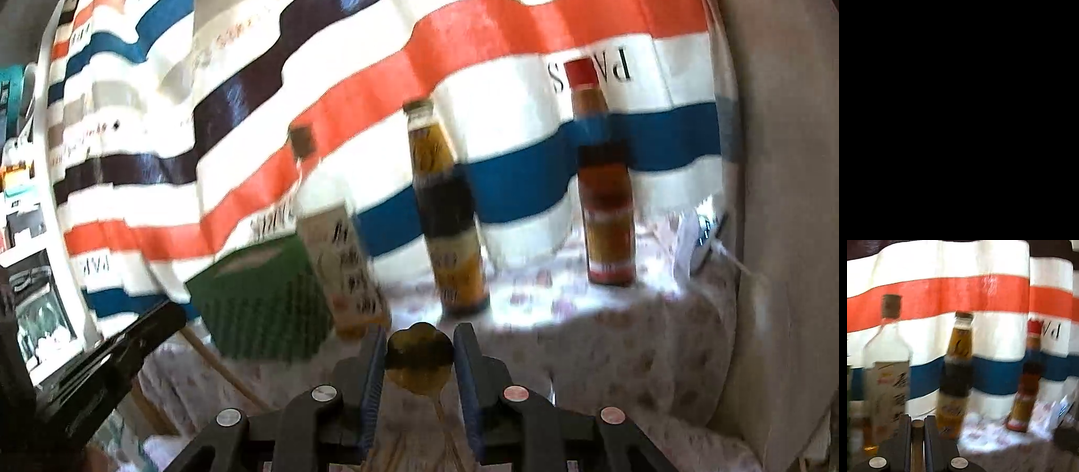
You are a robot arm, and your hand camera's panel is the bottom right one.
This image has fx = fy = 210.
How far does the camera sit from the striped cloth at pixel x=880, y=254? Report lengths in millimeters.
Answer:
Roughly 299 millimeters from the viewpoint.
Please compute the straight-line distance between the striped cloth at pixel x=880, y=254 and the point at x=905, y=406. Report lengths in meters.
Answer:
roughly 0.247 meters
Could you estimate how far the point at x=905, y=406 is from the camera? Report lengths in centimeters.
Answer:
Roughly 31.8 centimeters.
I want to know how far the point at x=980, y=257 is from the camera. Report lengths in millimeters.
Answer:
It's about 345 millimeters away.
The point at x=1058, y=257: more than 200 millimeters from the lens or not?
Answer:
yes
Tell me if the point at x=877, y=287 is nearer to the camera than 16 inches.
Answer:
yes
